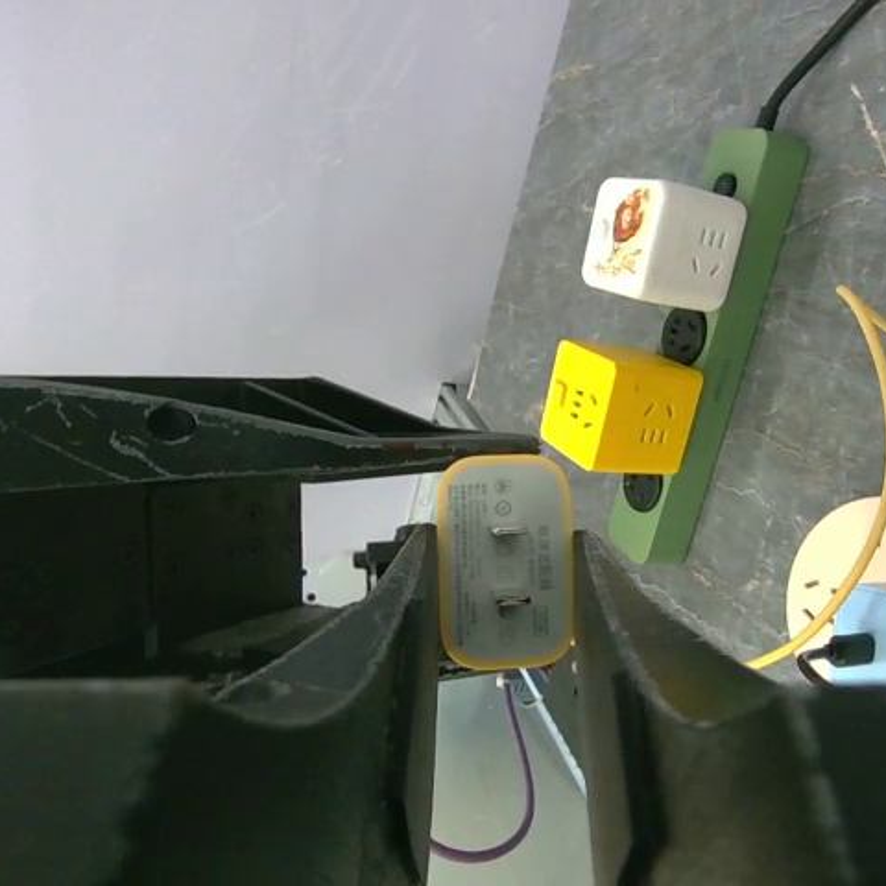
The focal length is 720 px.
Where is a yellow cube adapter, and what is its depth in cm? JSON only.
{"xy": [622, 405], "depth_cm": 36.8}
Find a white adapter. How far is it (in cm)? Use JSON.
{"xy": [663, 240], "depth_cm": 34.2}
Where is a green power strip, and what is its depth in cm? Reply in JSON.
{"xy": [766, 161], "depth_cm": 36.1}
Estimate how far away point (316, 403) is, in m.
0.201
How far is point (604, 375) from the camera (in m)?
0.366
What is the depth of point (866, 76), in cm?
34.1
